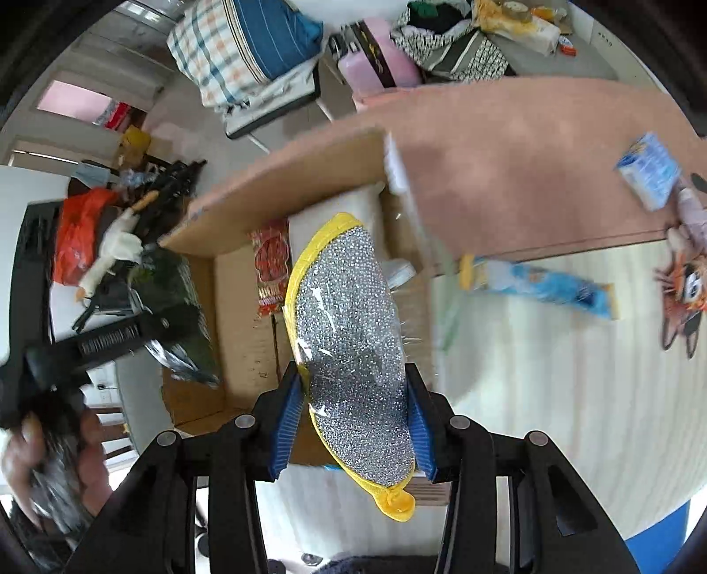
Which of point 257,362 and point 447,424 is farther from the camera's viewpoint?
point 257,362

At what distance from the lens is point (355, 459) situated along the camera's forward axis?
110 millimetres

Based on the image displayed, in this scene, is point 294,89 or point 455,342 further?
point 294,89

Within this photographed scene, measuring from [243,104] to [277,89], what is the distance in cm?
16.7

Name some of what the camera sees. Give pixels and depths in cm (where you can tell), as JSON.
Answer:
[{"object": "long light blue packet", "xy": [543, 282], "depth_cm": 20.1}, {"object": "salmon-pink mat", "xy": [530, 194], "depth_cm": 21.9}, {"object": "orange cartoon-printed bag", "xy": [682, 291]}, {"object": "pink case", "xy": [375, 57]}, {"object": "lilac cloth", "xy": [691, 212]}]

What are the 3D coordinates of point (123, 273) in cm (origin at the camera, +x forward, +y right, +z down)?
(115.0, -130.3, -14.0)

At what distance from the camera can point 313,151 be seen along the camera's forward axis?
7.70 inches

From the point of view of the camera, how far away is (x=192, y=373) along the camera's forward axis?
0.183 metres

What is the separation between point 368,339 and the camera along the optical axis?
0.356 ft

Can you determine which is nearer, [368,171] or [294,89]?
[368,171]

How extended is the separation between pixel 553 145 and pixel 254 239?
0.372 m

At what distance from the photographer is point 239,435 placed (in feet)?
0.230

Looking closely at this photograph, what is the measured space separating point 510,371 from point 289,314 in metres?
0.223

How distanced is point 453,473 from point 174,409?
35.4 centimetres

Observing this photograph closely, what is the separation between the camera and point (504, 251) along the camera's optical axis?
232 millimetres

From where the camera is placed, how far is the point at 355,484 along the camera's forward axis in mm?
287

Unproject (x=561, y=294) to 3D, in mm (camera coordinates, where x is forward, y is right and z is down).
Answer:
(193, 191, -3)

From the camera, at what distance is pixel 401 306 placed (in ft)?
0.873
